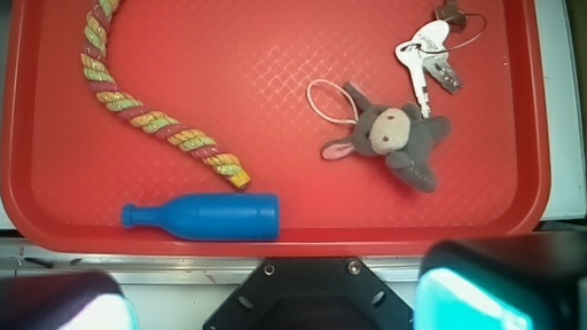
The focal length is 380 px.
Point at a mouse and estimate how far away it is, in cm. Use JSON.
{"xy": [390, 136], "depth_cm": 25.8}
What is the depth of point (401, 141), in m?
0.26
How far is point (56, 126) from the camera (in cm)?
28.1
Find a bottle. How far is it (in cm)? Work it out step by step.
Location: (206, 215)
Endpoints: (122, 217), (280, 217)
Apparent span = 280 - 122 = 158 px
Physical span: about 10.9 cm
Distance from the camera = focal length * physical span / apparent span = 380 * 10.9 / 158 = 26.2 cm
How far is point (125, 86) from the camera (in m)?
0.28
